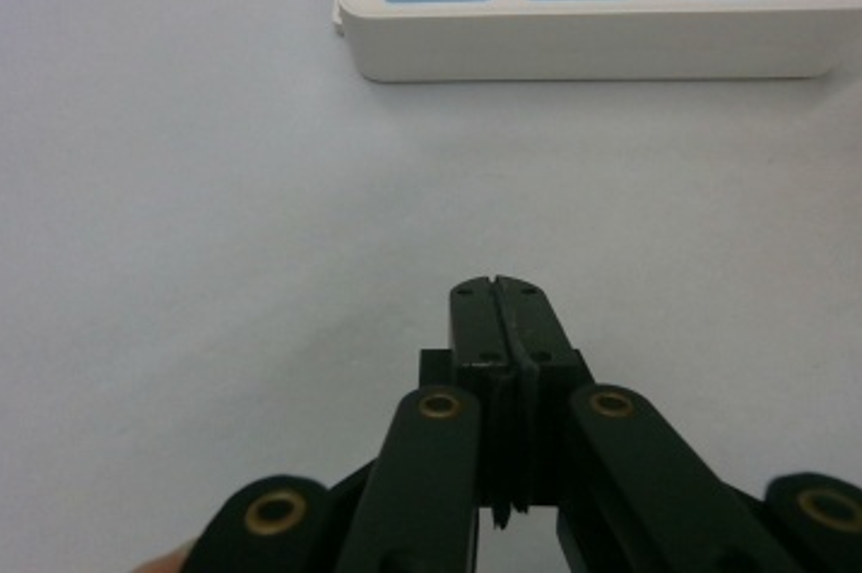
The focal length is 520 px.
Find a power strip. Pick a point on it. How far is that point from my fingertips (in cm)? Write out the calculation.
Where the fingertips would meet: pixel (494, 319), depth: about 11.4 cm
Power strip: pixel (591, 34), depth: about 16.1 cm
Ahead = object depth - fingertip depth = 16.1 - 11.4 = 4.7 cm
Right of the fingertips: about 3.4 cm
Down from the fingertips: about -8.5 cm
Total distance = sqrt(ahead^2 + right^2 + down^2) = sqrt(4.7^2 + 3.4^2 + (-8.5)^2) = 10.3 cm
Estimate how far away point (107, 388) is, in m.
0.15
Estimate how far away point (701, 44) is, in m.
0.16
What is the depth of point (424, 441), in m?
0.07
